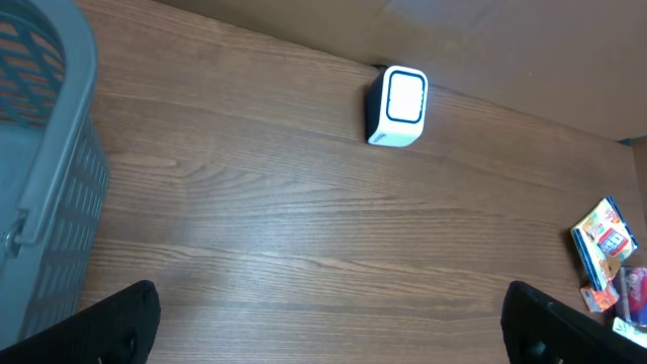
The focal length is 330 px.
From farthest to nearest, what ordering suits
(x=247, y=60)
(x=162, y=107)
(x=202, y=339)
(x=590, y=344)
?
(x=247, y=60) → (x=162, y=107) → (x=202, y=339) → (x=590, y=344)

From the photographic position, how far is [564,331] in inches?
2.72

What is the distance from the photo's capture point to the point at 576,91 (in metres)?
0.686

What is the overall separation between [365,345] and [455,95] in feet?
1.755

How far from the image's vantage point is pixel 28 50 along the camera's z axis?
27.6 centimetres

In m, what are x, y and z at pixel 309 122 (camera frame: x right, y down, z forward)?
(-0.026, -0.105, 0.574)

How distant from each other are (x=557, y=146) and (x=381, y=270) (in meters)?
0.586

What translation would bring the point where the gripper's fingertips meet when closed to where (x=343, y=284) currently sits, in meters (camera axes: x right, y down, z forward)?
(0.031, 0.131, 0.438)

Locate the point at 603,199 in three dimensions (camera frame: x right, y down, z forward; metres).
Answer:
(0.696, 0.041, 0.812)

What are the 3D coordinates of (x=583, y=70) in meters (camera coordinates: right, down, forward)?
(0.495, -0.216, 0.620)

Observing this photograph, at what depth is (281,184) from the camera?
0.532 metres

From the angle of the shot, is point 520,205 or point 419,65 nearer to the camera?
point 419,65

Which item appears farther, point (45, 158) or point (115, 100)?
point (115, 100)

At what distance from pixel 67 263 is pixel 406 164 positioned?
0.526m

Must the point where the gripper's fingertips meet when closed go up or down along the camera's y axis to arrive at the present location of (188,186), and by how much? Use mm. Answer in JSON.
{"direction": "up", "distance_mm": 29}

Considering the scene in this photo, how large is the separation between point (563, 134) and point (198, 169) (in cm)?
86.2

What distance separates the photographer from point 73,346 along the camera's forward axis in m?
0.067

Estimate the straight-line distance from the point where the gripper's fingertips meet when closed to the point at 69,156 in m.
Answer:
0.195

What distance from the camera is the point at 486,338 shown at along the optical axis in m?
0.612

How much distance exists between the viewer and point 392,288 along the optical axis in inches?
22.18

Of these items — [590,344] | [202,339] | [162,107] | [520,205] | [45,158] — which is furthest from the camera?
[520,205]

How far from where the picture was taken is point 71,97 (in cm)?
20.4

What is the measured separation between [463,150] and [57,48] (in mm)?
665

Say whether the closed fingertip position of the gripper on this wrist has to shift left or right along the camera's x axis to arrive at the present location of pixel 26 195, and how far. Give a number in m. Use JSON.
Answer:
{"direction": "left", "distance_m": 0.170}

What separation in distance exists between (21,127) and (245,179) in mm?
291

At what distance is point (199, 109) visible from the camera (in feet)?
1.674
